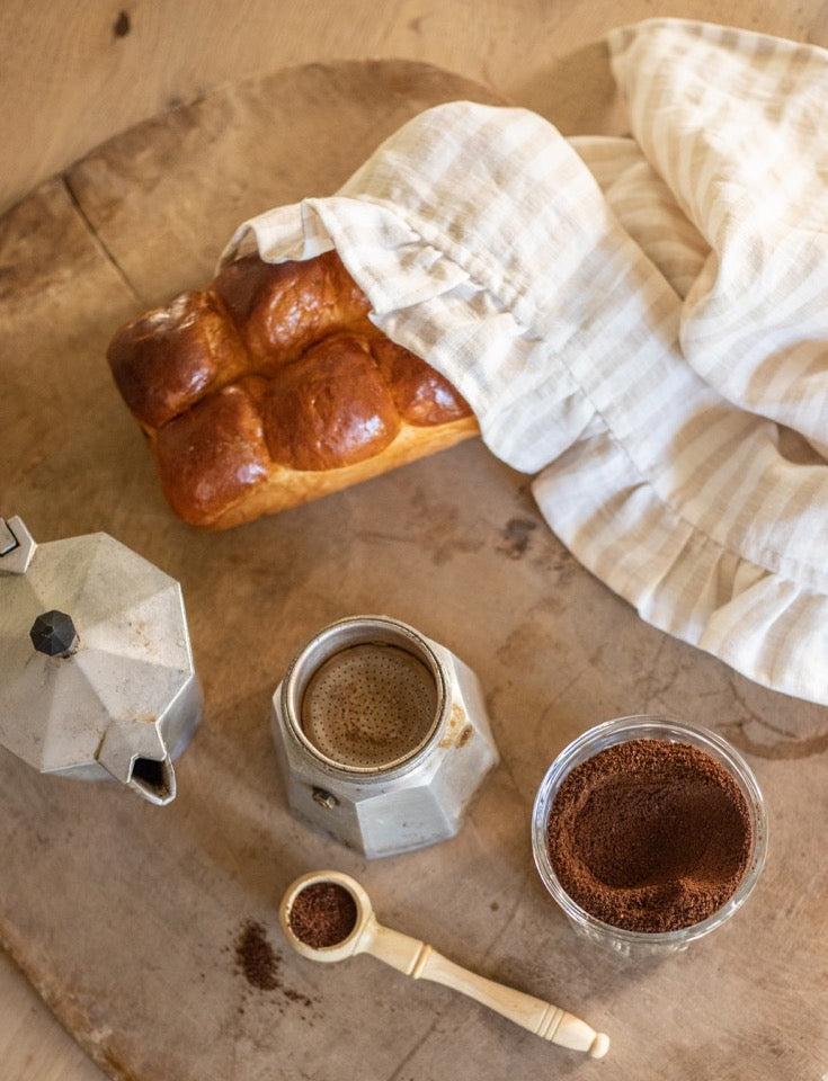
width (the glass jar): 10.3 centimeters
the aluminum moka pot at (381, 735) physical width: 9.3 centimeters
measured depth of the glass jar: 80.1 centimeters
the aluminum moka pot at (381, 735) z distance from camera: 79.6 centimeters
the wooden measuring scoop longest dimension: 15.4 centimeters
